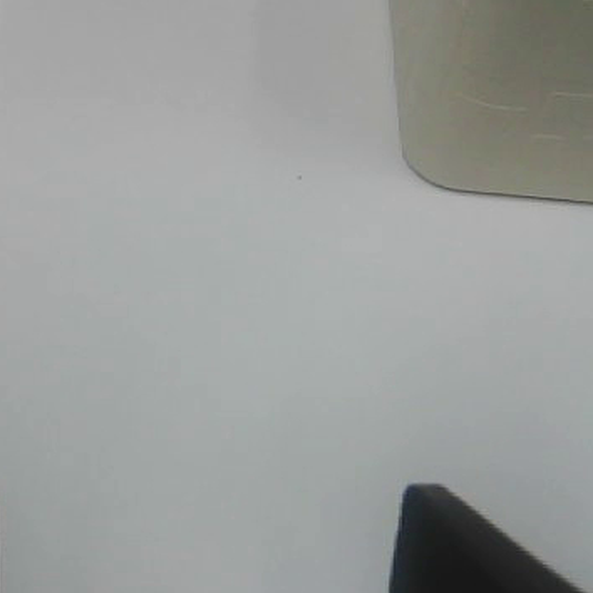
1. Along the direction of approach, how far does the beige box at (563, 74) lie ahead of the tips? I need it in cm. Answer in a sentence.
Looking down the gripper's axis, the fingertips are behind the beige box at (563, 74) by 29.4cm.
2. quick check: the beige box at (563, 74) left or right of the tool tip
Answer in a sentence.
Measured against the claw, the beige box at (563, 74) lies right.
